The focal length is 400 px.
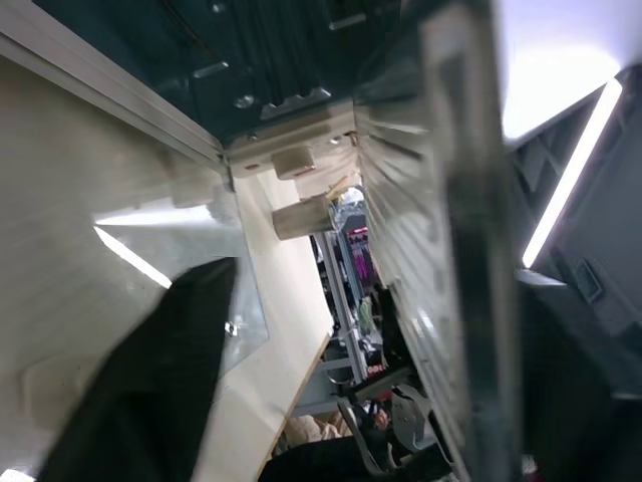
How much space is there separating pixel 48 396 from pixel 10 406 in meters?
0.013

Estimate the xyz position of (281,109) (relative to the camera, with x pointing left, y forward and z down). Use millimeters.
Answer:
(32, 324, -109)

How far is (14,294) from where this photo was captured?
0.457 feet

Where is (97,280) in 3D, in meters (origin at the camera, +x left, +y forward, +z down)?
(0.100, 0.177, 0.017)

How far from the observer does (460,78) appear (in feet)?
0.222

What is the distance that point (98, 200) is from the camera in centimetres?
18.8

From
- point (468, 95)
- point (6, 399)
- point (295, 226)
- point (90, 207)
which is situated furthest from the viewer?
point (295, 226)

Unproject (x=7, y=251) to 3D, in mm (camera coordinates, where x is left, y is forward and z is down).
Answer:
(113, 140, 3)

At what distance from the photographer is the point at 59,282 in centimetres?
15.8

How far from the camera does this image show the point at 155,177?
0.235 metres

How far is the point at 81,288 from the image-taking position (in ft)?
0.547

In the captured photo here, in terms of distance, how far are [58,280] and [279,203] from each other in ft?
1.513

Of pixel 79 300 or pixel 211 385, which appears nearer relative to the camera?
pixel 211 385

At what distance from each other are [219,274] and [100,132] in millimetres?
151

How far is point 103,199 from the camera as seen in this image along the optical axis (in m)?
0.191

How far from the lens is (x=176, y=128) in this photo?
26.5cm

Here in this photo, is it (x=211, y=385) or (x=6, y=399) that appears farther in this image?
(x=6, y=399)

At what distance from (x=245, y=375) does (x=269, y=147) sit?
0.619ft

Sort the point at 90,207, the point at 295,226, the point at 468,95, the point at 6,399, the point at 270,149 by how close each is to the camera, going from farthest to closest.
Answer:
the point at 295,226
the point at 270,149
the point at 90,207
the point at 6,399
the point at 468,95

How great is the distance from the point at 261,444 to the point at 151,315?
11.03 inches

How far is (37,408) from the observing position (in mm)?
138

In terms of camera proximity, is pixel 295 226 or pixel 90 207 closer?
pixel 90 207
